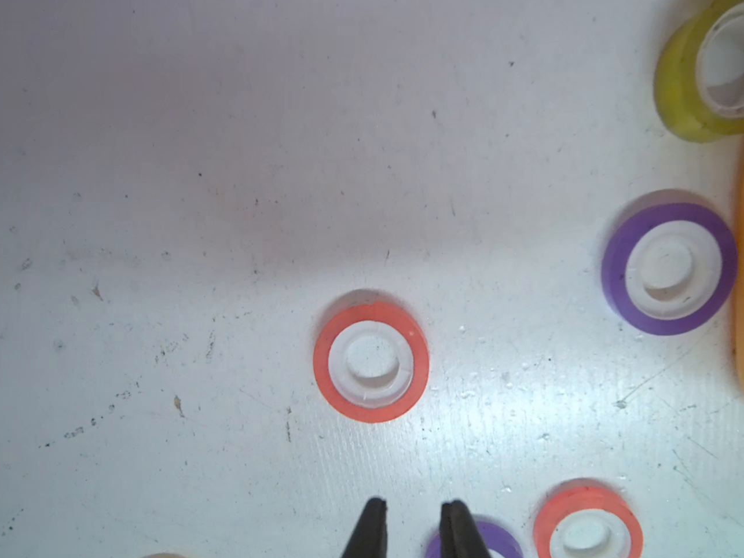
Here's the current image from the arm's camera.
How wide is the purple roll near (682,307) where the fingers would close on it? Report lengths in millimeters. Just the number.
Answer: 56
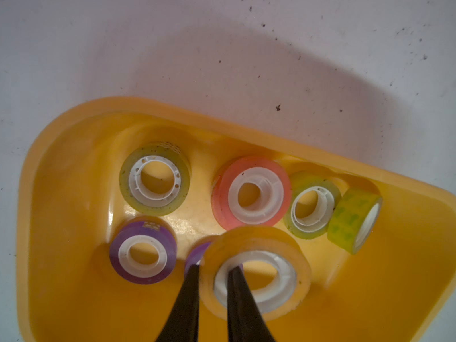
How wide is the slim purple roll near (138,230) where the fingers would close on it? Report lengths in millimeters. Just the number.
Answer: 54
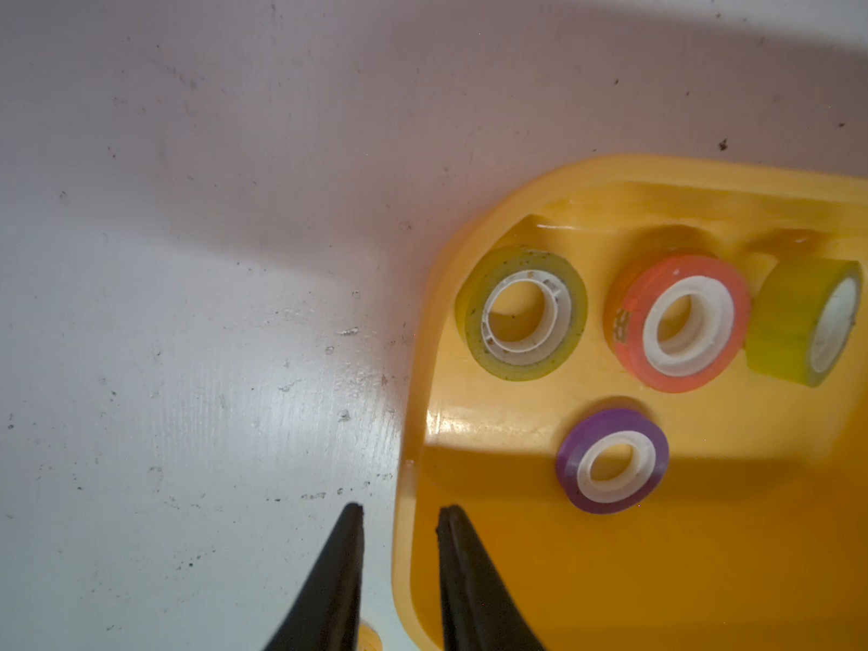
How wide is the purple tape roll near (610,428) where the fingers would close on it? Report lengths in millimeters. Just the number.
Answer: 53
